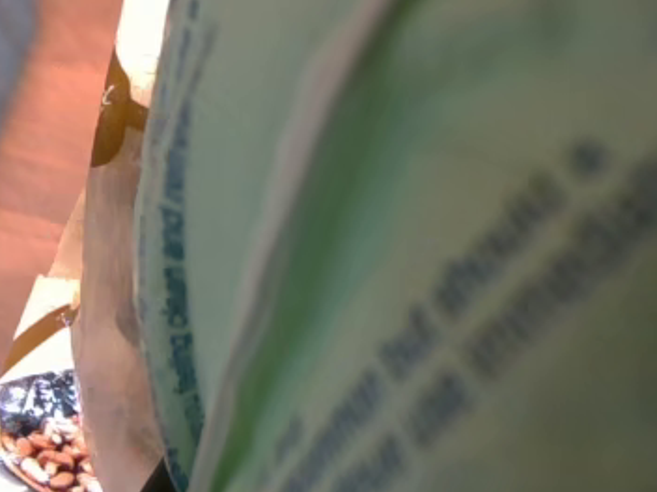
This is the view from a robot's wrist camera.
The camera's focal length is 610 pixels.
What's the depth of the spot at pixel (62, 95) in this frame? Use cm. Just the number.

43.1

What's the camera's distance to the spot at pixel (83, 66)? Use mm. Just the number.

436

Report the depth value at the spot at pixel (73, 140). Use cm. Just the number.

42.9

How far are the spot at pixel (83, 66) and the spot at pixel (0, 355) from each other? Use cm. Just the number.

21.6

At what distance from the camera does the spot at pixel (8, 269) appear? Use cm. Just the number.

41.2

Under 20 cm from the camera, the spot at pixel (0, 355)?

No

